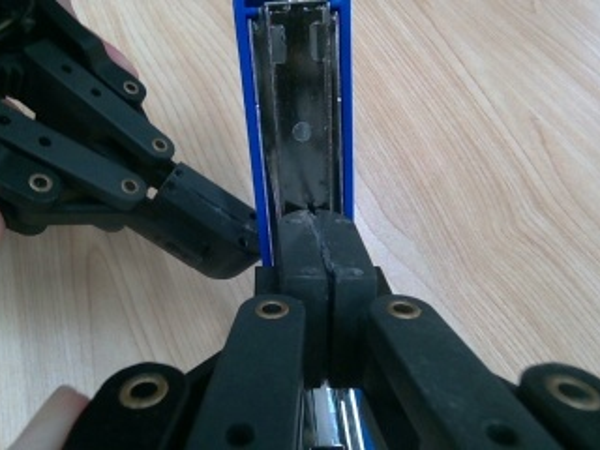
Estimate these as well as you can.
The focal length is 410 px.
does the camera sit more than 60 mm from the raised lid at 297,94 Yes
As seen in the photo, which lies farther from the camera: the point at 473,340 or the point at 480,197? point at 480,197
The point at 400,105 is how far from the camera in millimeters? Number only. 218
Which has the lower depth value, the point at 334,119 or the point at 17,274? point at 334,119
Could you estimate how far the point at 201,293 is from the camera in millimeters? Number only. 169
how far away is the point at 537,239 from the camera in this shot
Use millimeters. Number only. 183
